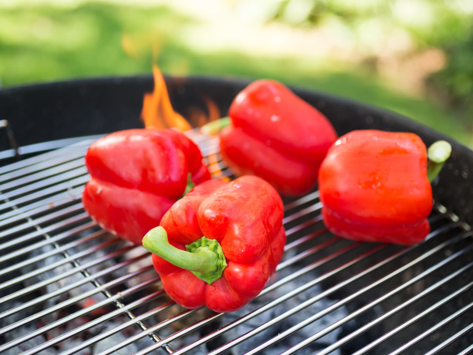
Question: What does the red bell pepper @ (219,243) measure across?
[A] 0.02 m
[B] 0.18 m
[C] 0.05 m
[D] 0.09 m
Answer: [D] 0.09 m

